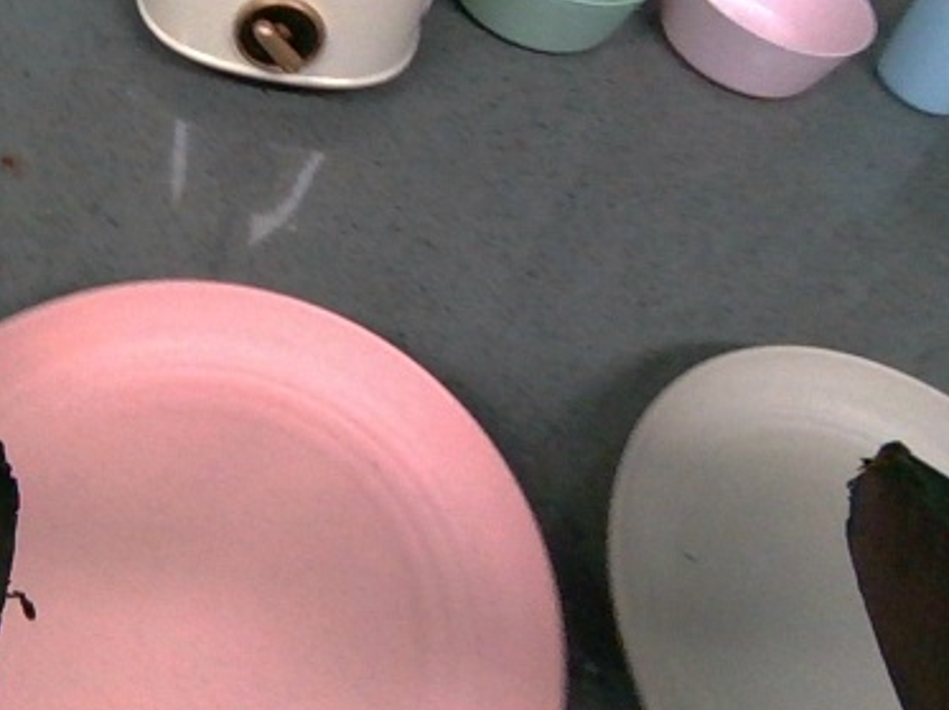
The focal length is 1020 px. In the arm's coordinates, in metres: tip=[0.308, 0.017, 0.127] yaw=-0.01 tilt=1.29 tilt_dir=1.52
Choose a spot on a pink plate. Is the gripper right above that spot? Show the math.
Pink plate: at (291, 655)
Where the gripper would land: below the image
Offset right in the image: about 0.016 m
Offset up in the image: about 0.076 m
Image right, in the arm's axes = (cos(yaw), sin(yaw)) = (cos(-0.01), sin(-0.01)) = (1.000, -0.010)
Image up, in the arm's axes = (-sin(yaw), cos(yaw)) = (0.010, 1.000)
Move = offset right * image right + offset up * image up = 0.016 * (1.000, -0.010) + 0.076 * (0.010, 1.000) = (0.017, 0.076) m
New position = tip + move = (0.308, 0.017) + (0.017, 0.076) = (0.325, 0.093) m
Length of the move = sqrt(0.017^2 + 0.076^2) = 0.078 m
Lined up (within 0.02 m)? 0.078 >= 0.02, so no
